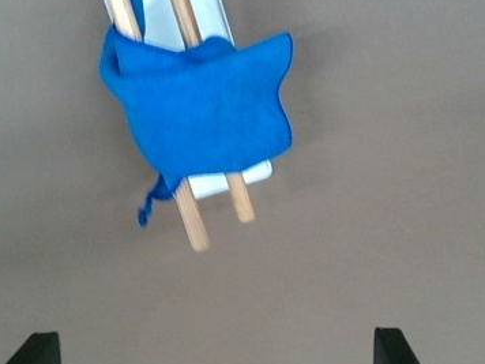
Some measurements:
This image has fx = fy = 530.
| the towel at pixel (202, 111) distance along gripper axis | 0.246 m |
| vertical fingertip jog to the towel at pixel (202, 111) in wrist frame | Up by 0.063 m |
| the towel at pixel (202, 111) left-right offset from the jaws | Left by 0.029 m |
